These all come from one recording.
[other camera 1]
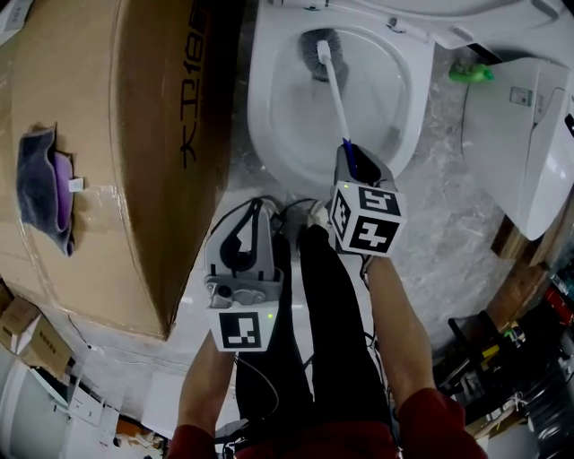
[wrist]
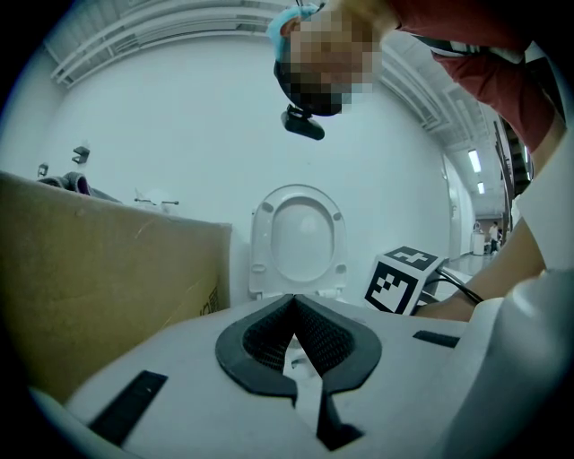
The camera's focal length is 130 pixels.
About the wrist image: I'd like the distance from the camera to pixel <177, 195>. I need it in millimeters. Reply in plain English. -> It's about 536 millimeters away.
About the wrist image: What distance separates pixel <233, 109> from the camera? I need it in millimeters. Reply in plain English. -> I'd say 601 millimeters.
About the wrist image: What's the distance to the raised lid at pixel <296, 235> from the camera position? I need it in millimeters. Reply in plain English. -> Estimated at 458 millimeters.
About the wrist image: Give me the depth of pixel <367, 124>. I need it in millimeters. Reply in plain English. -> I'd say 868 millimeters.
